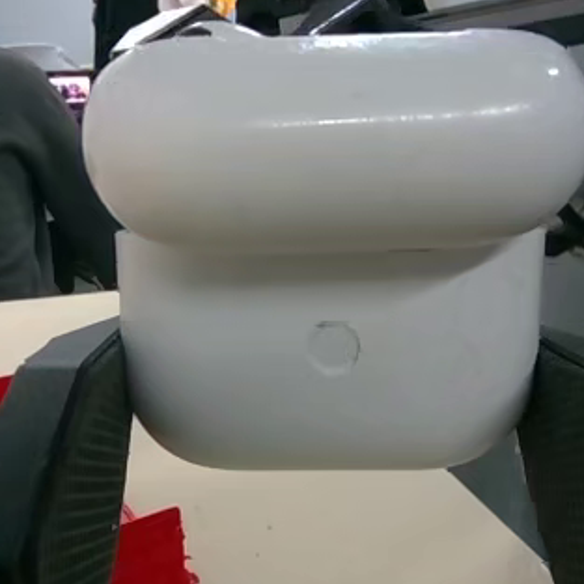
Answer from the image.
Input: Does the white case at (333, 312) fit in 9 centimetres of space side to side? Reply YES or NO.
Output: YES
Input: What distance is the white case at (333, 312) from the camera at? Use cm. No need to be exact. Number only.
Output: 8
